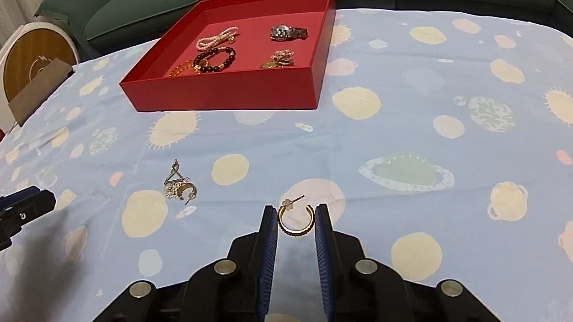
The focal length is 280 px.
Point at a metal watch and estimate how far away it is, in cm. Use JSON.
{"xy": [283, 32], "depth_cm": 36.8}
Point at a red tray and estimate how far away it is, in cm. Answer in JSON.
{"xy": [247, 85], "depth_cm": 26.1}
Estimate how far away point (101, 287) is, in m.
0.174
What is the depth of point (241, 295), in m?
0.071
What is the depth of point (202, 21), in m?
0.456
